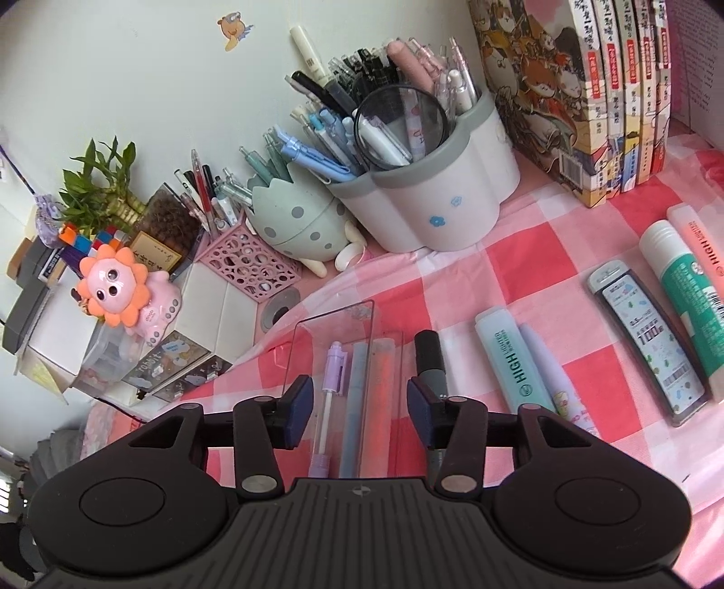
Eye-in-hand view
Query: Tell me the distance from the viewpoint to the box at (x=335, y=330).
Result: 0.284 meters
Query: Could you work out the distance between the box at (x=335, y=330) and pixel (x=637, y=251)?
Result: 0.243 meters
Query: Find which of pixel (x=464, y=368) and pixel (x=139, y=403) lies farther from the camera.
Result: pixel (x=139, y=403)
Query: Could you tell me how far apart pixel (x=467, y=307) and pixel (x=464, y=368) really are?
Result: 0.045 meters
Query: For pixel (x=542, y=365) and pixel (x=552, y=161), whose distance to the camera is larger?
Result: pixel (x=552, y=161)
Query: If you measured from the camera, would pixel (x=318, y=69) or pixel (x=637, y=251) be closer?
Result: pixel (x=637, y=251)
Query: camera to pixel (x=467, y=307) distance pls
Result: 0.229 meters
